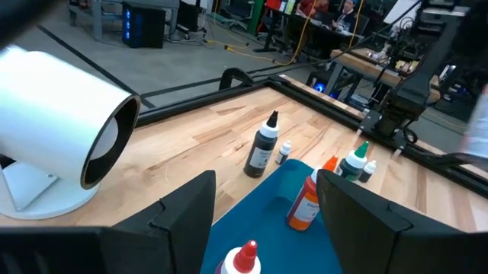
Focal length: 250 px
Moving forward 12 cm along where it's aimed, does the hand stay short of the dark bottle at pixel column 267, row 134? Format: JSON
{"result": true}
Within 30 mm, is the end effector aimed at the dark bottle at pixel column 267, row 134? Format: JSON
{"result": false}
